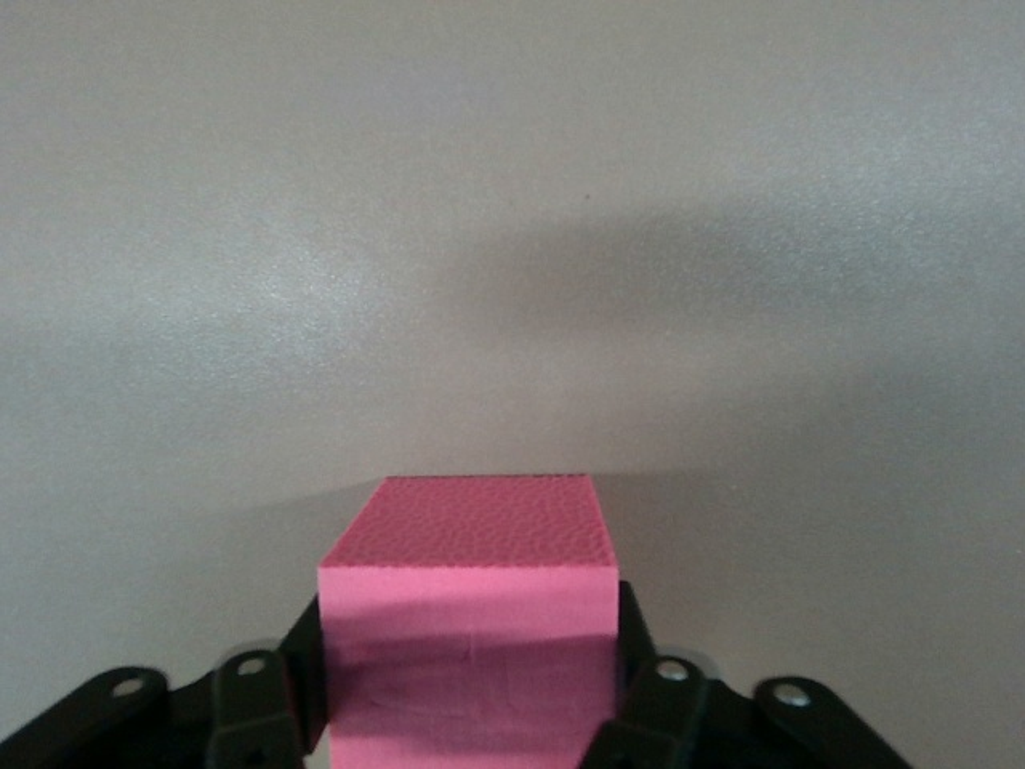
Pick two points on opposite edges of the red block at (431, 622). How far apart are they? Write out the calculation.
Real size ≈ 6.0 cm
Edges: (322, 622), (615, 622)
Size in pixels = 615 - 322 = 293 px
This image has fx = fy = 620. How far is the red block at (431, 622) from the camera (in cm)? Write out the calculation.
Depth = focal length × real size / size in pixels = 620 × 6.0 / 293 = 12.7 cm
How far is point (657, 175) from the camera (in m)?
0.166
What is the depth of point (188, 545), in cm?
18.5
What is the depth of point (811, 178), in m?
0.165
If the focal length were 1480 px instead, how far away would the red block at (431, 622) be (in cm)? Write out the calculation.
Depth = focal length × real size / size in pixels = 1480 × 6.0 / 293 = 30.3 cm
